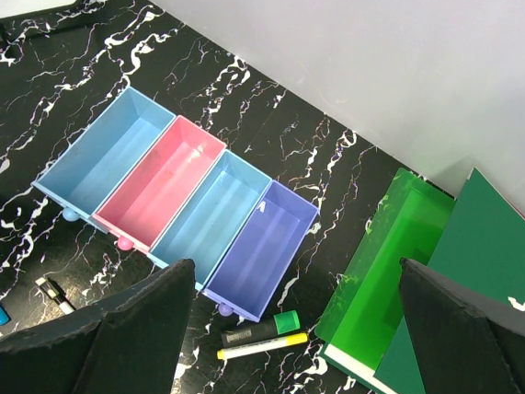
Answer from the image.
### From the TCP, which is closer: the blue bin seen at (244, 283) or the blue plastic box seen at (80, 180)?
The blue bin, it's closer.

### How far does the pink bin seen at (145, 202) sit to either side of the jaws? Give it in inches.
It's 8.1 inches left.

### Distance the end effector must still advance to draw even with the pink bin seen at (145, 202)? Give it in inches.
About 10.1 inches along the axis.

